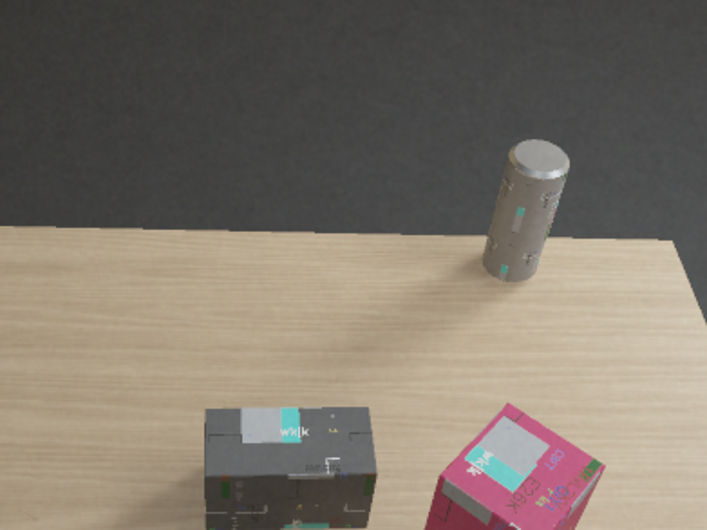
Prompt: Not the pixel distance, the real one: how far is the box seen at column 288, row 467 from the can seen at column 525, row 210? Give it in inches. Just the number.
Response: 13.3

Prompt: Not the pixel distance, the real one: how far is point column 384, row 529 from point column 514, row 259? Give it in inches. Just the number.
Response: 11.8

Prompt: Not the pixel distance, the real one: how far is point column 366, row 208 from point column 355, row 451? Give it in inches. Just the number.
Response: 49.6

Prompt: Not the pixel distance, the real one: how far is point column 490, row 96 from point column 557, row 169? Give it in inches. Just the number.
Response: 55.9

Prompt: For my depth test, please say which of the box seen at column 288, row 467 and the can seen at column 525, row 210 is the farther object.
Response: can

Prompt: Which of point column 557, row 169 and point column 366, row 208 is at the front, depth-wise?
Response: point column 557, row 169

Prompt: the depth at point column 384, row 529? Give it in inches. Just the number.
Response: 29.8

